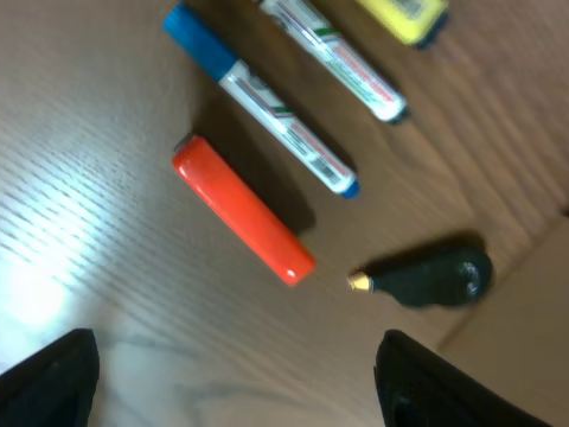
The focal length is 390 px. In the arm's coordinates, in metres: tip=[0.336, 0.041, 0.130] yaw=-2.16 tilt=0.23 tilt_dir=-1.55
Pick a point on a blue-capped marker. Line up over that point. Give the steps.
Blue-capped marker: at (187, 30)
Where the gripper would land: (189, 196)
Error right in the picture ≈ 0.001 m
Error up in the picture ≈ 0.086 m
Picture right, in the arm's axes = (cos(yaw), sin(yaw)) = (cos(-2.16), sin(-2.16)) = (-0.556, -0.831)
Picture up, in the arm's axes = (-sin(yaw), cos(yaw)) = (0.831, -0.556)
Move = error right × picture right + error up × picture up = 0.001 × (-0.556, -0.831) + 0.086 × (0.831, -0.556) = (0.071, -0.049) m
Goal = tip + move = (0.336, 0.041) + (0.071, -0.049) = (0.407, -0.008) m
Length of the move = √(0.071² + (-0.049)²) = 0.086 m
Lined up before moving (within 0.02 m)? 0.086 ≥ 0.02, so no
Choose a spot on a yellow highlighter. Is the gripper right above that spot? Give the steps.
Yellow highlighter: at (414, 18)
Where the gripper would land: (189, 196)
Error right in the picture ≈ 0.116 m
Error up in the picture ≈ 0.095 m
Picture right, in the arm's axes = (cos(yaw), sin(yaw)) = (cos(-2.16), sin(-2.16)) = (-0.556, -0.831)
Picture up, in the arm's axes = (-sin(yaw), cos(yaw)) = (0.831, -0.556)
Move = error right × picture right + error up × picture up = 0.116 × (-0.556, -0.831) + 0.095 × (0.831, -0.556) = (0.014, -0.149) m
Goal = tip + move = (0.336, 0.041) + (0.014, -0.149) = (0.350, -0.108) m
Length of the move = √(0.014² + (-0.149)²) = 0.150 m
Lined up (within 0.02 m)? 0.150 ≥ 0.02, so no
